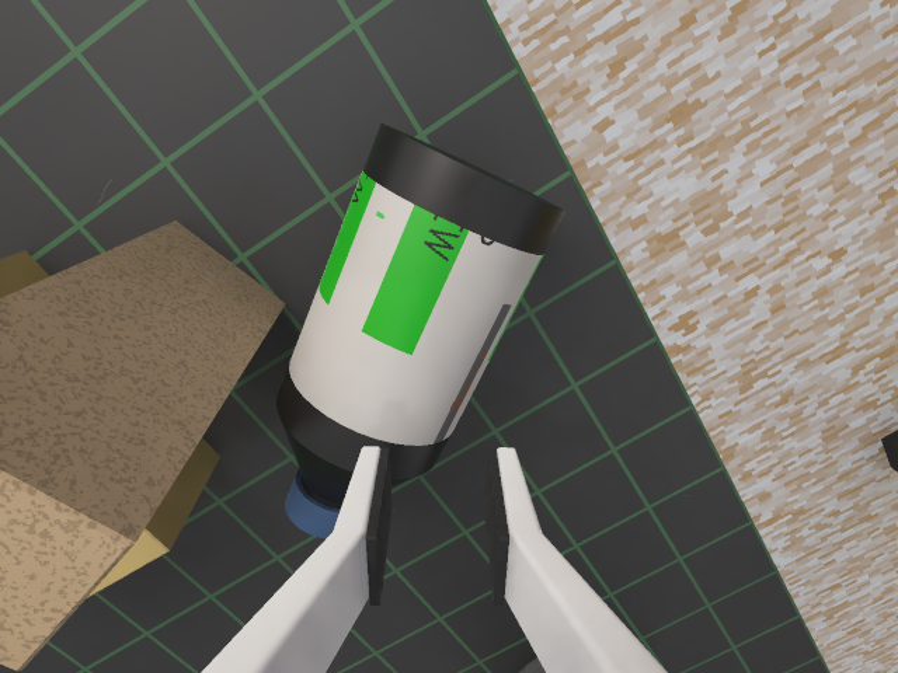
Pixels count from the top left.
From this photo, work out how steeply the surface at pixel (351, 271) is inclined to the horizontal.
50 deg
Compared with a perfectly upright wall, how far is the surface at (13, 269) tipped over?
0 deg
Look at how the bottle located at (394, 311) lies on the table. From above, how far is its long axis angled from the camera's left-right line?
66 deg
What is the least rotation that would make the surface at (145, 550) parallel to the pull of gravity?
90 deg
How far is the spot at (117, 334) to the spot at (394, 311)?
7.0 cm
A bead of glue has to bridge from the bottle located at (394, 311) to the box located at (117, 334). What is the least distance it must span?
1.0 cm
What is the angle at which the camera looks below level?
68 deg
